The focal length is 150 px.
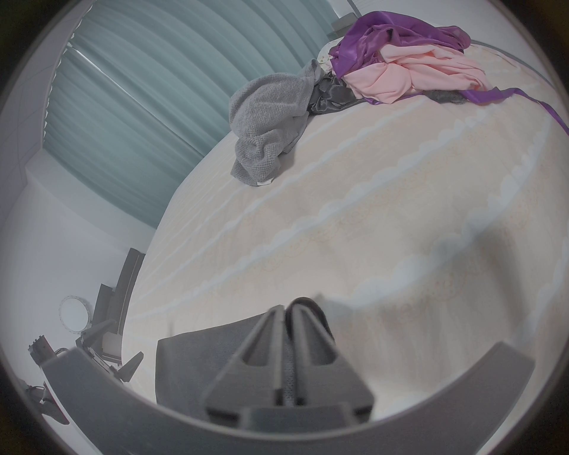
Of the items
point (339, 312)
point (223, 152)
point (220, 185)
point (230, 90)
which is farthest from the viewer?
point (230, 90)

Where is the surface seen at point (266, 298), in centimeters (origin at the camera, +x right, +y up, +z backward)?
(-1.5, -6.3, -12.9)

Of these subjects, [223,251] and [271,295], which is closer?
[271,295]

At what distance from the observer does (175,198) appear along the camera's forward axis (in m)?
0.926

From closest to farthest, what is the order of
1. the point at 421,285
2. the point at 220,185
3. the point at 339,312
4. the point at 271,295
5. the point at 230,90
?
the point at 421,285 < the point at 339,312 < the point at 271,295 < the point at 220,185 < the point at 230,90

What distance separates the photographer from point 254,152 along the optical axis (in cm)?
20.1

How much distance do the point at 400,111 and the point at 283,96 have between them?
18.8cm

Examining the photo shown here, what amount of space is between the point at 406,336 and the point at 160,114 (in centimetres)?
181.2

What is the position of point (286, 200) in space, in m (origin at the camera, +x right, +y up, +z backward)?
(0.002, 0.031, -0.178)

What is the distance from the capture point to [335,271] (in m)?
0.106

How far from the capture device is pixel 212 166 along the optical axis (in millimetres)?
582

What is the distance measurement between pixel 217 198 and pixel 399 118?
35.4cm

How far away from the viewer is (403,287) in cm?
7.4

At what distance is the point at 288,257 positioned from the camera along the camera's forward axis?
136 mm

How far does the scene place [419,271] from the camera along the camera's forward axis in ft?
0.237

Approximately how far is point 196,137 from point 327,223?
1602 millimetres

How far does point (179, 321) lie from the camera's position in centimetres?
19.8

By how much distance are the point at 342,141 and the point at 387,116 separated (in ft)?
0.236

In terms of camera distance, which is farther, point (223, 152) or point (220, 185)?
point (223, 152)

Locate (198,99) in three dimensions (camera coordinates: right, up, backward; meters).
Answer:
(-0.714, 1.063, -0.932)

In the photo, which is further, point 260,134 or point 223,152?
point 223,152

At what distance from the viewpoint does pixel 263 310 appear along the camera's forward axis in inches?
4.91

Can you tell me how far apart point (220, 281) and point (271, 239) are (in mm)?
87
